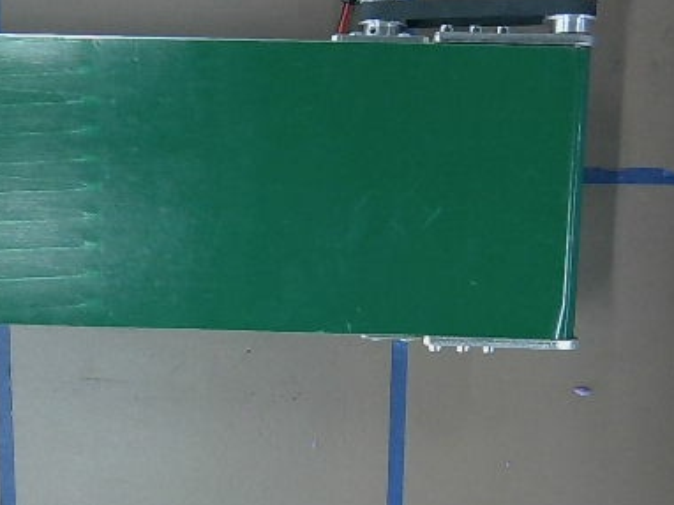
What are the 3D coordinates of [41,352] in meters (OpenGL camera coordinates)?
(-0.183, -0.062, -0.510)

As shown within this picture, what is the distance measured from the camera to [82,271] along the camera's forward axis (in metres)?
0.43

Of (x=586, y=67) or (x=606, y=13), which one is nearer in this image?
(x=586, y=67)

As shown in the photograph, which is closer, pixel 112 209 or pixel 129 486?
pixel 112 209

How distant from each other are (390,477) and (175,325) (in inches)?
7.02

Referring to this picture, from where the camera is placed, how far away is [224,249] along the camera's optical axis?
1.394 ft

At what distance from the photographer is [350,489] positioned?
512 millimetres

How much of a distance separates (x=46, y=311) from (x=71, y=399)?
0.341 ft

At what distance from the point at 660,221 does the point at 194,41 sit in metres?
0.29

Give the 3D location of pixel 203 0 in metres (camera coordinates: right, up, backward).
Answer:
(-0.077, 0.146, -0.485)

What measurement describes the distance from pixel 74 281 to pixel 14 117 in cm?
8.8

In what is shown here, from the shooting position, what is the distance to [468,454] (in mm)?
508

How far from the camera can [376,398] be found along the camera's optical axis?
506 mm

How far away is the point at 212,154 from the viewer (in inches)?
16.60

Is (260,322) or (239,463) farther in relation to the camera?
(239,463)

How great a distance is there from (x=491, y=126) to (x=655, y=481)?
259 mm

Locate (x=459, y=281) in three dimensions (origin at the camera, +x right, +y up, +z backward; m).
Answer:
(0.064, -0.015, -0.423)

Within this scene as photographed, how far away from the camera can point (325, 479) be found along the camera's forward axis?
51.2cm

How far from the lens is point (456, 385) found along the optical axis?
504 millimetres

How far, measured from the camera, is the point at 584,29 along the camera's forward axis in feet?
1.36

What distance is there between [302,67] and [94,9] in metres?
0.15
